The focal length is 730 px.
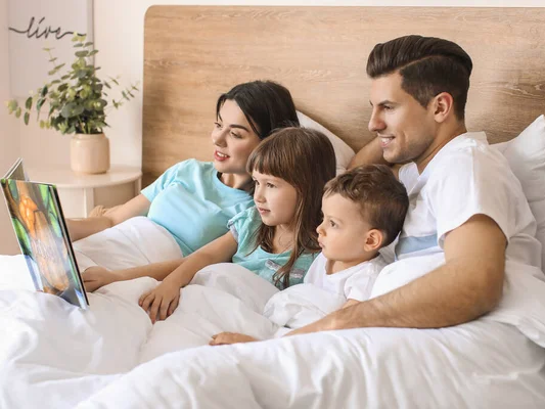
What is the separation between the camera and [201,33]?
2.64m

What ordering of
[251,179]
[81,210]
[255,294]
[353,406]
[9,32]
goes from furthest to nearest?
1. [9,32]
2. [81,210]
3. [251,179]
4. [255,294]
5. [353,406]

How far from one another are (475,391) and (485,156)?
1.69 ft

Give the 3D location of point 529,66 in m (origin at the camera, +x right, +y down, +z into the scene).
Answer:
(0.70, -0.38, 1.99)

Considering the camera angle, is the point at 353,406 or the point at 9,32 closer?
the point at 353,406

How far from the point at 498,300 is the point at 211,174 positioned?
3.72 feet

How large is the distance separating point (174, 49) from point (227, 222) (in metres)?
0.88

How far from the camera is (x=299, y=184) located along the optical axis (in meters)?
1.84

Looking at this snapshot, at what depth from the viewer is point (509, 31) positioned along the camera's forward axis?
2.01 meters

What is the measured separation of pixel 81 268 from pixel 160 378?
81 cm

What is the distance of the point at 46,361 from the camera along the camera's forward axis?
130cm

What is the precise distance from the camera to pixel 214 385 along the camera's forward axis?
1.11m

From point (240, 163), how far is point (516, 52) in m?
0.83

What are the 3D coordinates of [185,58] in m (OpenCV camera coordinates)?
(-0.32, -0.54, 2.69)

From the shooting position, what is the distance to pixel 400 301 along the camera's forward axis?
1.34 m

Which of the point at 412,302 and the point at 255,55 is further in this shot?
the point at 255,55

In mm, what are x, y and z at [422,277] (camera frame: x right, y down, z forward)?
(281, 136, 1361)

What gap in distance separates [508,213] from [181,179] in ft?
3.62

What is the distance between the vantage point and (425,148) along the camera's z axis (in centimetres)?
173

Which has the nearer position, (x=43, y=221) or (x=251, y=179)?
(x=43, y=221)

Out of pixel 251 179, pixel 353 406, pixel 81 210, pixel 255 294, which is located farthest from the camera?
pixel 81 210

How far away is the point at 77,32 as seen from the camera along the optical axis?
2.96 meters

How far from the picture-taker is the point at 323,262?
5.75 ft
